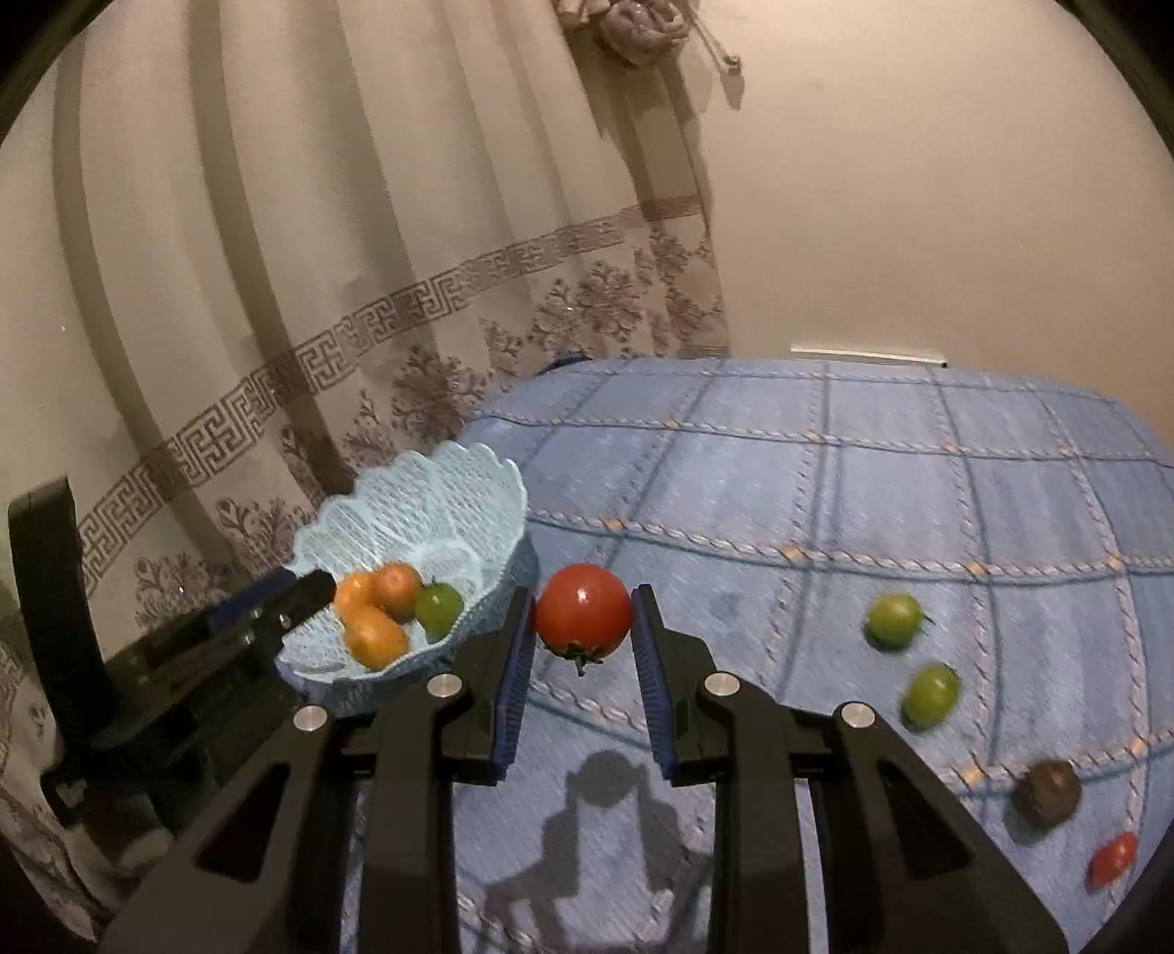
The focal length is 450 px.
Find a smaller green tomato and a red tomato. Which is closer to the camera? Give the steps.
Smaller green tomato: at (894, 617), depth ≈ 18.1 cm
Red tomato: at (585, 607), depth ≈ 11.1 cm
Depths: 11.1 < 18.1
Closer: red tomato
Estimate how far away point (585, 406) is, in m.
0.476
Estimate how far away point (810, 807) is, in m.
0.132
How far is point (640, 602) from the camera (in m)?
0.112
